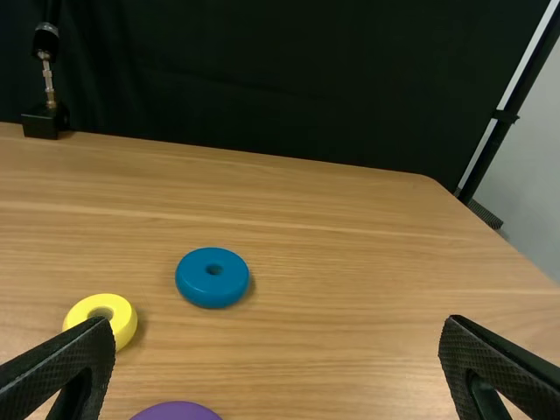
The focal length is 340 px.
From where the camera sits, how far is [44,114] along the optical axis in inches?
20.12

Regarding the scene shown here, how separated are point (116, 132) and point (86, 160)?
23.5 centimetres

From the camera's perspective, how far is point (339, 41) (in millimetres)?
645

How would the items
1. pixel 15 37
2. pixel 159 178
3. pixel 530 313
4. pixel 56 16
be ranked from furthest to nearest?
1. pixel 15 37
2. pixel 56 16
3. pixel 159 178
4. pixel 530 313

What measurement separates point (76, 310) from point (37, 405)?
0.668 feet

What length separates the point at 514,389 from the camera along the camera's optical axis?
2.57 inches

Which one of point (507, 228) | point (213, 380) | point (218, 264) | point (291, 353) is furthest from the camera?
point (507, 228)

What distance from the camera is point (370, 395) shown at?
254 mm

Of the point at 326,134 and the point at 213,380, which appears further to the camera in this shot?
the point at 326,134

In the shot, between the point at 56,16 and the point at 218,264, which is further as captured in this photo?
the point at 56,16

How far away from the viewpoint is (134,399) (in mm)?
219

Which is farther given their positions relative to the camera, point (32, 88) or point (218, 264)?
point (32, 88)

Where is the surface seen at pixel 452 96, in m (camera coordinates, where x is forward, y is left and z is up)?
(0.726, -0.384, 0.248)

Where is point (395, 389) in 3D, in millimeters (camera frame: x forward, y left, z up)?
(263, -94, -139)

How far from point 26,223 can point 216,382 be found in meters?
0.26

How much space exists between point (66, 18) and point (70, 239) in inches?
18.31

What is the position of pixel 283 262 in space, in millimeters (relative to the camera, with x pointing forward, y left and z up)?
(370, -9, -56)

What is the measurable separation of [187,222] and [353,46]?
488 mm

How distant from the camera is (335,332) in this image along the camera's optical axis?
0.984 ft

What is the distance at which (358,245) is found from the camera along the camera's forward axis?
1.406 ft

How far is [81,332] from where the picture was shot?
0.08 m

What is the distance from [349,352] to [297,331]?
0.05 meters

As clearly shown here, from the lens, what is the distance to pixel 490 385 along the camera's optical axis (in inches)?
2.88
